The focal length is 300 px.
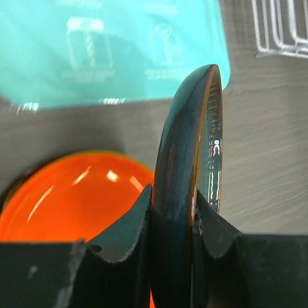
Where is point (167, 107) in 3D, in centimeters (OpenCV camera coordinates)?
(1.4, -4.8, 30.8)

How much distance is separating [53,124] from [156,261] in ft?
0.622

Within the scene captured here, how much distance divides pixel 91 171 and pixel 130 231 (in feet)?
0.531

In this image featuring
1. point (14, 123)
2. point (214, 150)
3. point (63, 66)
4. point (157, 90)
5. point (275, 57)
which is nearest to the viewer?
point (214, 150)

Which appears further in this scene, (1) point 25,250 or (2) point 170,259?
(2) point 170,259

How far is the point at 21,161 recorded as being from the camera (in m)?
0.244

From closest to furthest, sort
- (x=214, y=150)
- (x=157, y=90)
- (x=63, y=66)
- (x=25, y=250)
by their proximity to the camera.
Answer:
(x=25, y=250) < (x=214, y=150) < (x=63, y=66) < (x=157, y=90)

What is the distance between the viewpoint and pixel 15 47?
0.247 meters

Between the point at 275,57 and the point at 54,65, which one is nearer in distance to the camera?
the point at 54,65

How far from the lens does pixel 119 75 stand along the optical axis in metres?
0.286

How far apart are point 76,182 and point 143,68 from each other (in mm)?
132

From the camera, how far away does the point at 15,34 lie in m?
0.248

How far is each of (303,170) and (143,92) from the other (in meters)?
0.261

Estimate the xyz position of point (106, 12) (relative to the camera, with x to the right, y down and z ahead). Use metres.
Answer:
(-0.044, -0.134, 0.284)

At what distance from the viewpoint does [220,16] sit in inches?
13.78

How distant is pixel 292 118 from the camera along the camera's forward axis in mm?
399

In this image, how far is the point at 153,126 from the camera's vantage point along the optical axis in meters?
0.299

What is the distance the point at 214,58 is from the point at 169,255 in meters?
0.292

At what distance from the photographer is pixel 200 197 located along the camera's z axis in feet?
0.416

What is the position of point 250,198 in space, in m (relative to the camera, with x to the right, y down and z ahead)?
(0.118, 0.054, 0.353)

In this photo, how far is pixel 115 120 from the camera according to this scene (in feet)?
0.923

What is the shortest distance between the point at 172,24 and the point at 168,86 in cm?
6.9
